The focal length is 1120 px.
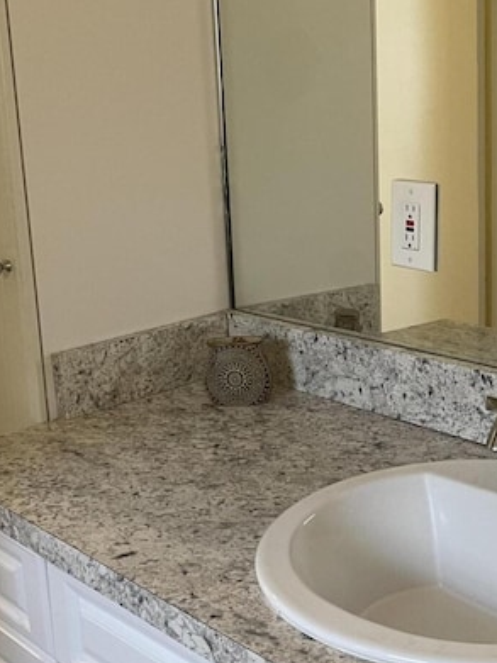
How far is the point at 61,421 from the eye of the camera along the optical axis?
5.66 feet

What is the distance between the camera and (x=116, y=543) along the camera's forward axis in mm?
1285

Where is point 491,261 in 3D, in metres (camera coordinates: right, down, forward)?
(0.33, -0.09, 1.50)

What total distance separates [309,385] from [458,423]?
1.06 feet

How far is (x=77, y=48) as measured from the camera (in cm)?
165

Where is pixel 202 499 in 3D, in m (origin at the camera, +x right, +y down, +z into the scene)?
(-0.06, 0.21, 1.39)

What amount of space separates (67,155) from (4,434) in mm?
435

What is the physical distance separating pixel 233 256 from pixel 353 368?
34 cm

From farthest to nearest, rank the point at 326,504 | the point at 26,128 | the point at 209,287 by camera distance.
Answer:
the point at 209,287
the point at 26,128
the point at 326,504

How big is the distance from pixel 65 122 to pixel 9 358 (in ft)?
1.23

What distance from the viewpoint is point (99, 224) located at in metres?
1.73

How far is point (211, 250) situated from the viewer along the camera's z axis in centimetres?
190

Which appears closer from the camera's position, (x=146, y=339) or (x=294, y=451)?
(x=294, y=451)

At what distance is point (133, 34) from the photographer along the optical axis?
1.72 m

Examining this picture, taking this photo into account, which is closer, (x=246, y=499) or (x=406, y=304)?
(x=246, y=499)

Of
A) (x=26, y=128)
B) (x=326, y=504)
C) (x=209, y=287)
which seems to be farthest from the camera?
(x=209, y=287)

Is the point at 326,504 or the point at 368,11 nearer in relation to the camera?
the point at 326,504

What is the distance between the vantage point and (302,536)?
124cm

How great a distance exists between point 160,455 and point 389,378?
1.16ft

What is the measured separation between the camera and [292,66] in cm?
181

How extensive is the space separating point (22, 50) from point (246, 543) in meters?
0.79

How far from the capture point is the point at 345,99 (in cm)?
173

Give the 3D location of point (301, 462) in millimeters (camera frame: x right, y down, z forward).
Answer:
(71, 174, 1498)
